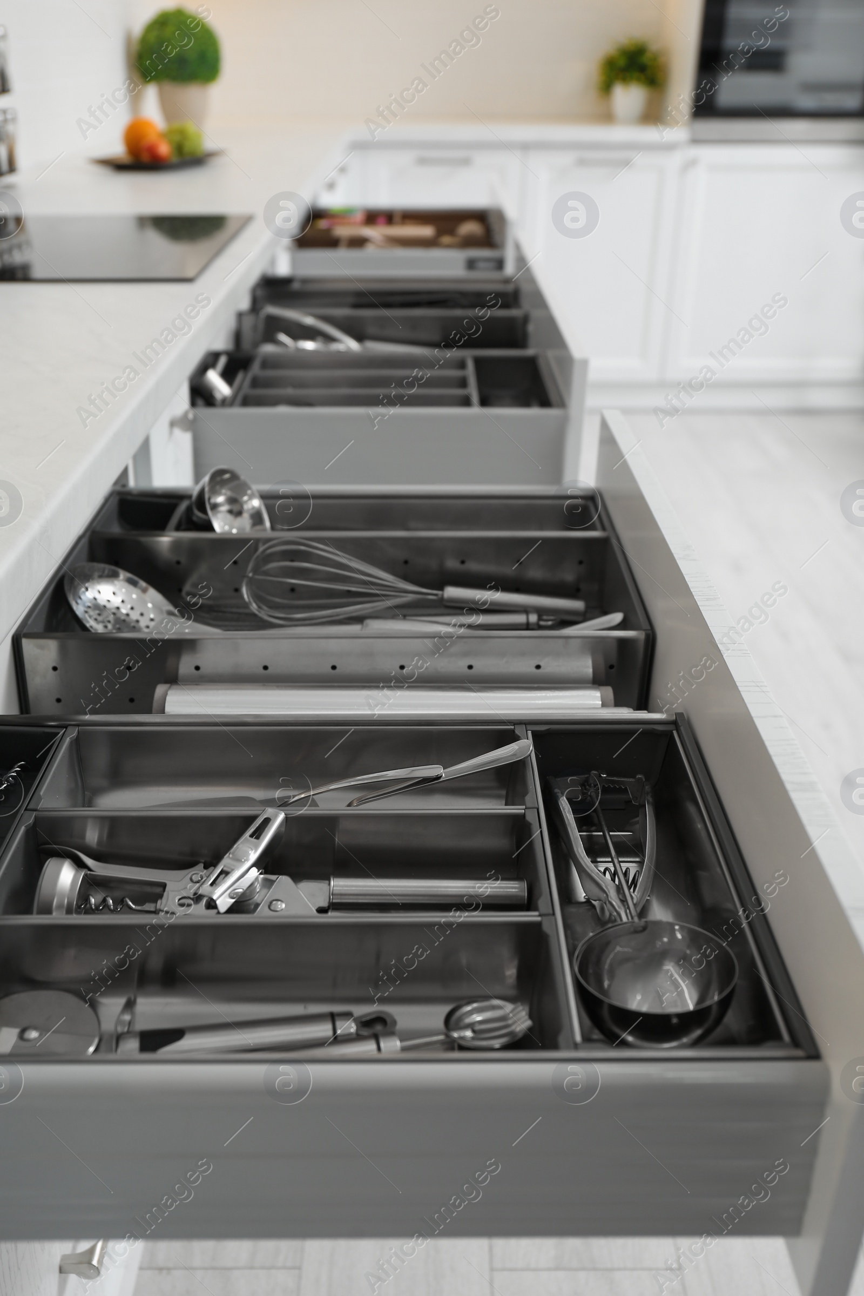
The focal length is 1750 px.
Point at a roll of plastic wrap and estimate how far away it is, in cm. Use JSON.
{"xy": [382, 700], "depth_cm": 111.5}
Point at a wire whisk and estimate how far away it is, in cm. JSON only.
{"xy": [362, 588], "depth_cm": 128.5}
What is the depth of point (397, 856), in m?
1.02
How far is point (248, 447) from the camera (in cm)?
156.5
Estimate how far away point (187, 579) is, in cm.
129.0
